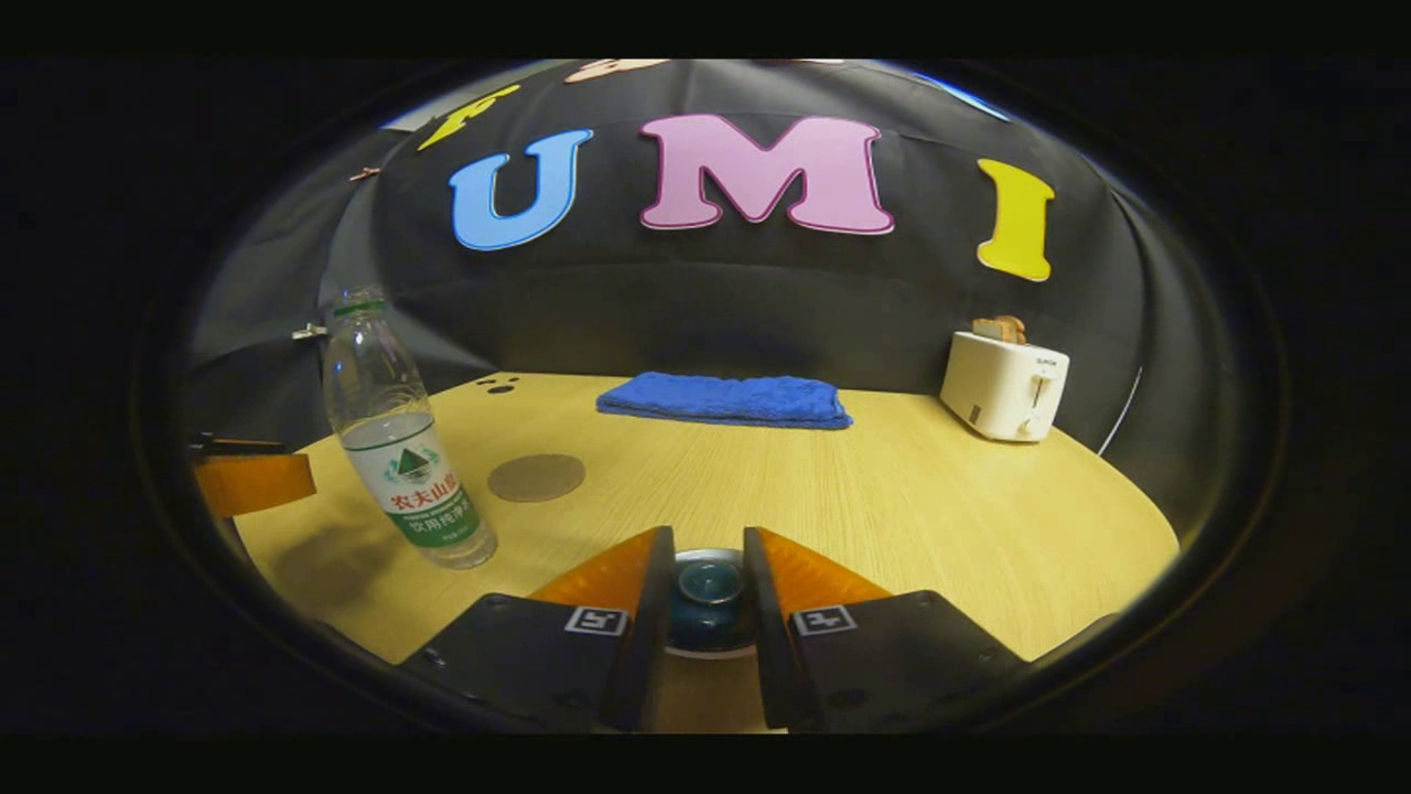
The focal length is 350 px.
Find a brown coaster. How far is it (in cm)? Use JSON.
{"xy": [536, 478], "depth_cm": 34.1}
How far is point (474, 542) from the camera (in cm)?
19.6
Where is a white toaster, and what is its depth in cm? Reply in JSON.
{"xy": [1001, 387], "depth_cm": 37.2}
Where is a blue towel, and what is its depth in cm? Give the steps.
Location: (762, 400)
Edge pixels: (603, 394), (840, 404)
Size in pixels = sqrt((840 - 603)^2 + (404 - 394)^2) = 237 px
Actual size: about 38.2 cm
Depth = focal length * actual size / size in pixels = 350 * 38.2 / 237 = 56.4 cm
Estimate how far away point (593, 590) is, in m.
0.087
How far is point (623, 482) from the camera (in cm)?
34.5
